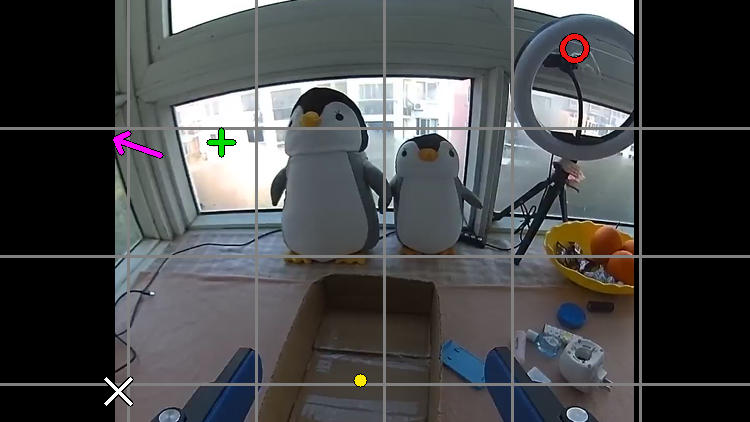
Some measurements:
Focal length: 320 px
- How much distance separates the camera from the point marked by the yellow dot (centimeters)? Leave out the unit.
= 33.8
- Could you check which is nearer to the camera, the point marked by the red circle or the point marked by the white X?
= point marked by the white X
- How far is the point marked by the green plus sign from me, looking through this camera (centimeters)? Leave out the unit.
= 63.6
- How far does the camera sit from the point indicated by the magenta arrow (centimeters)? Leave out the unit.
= 51.1
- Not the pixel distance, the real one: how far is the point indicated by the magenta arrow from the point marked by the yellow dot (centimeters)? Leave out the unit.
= 69.1
